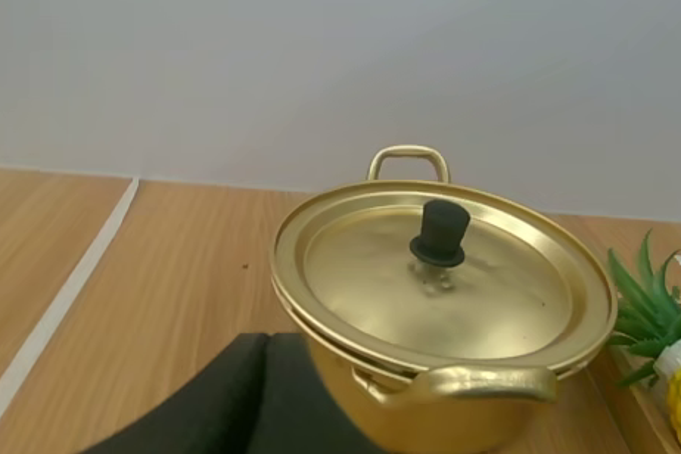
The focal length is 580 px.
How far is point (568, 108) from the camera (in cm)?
46.1
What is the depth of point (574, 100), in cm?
45.7
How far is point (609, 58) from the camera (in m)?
0.440
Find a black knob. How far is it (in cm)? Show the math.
Position in the image: (445, 221)
Edges: (435, 264), (445, 201)
Apparent size = √((445 − 435)² + (264 − 201)²) = 64 px
True size ≈ 3.1 cm
Depth = focal length × true size / apparent size = 580 × 3.1 / 64 = 28.1 cm
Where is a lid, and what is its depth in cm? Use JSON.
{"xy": [416, 274], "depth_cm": 27.2}
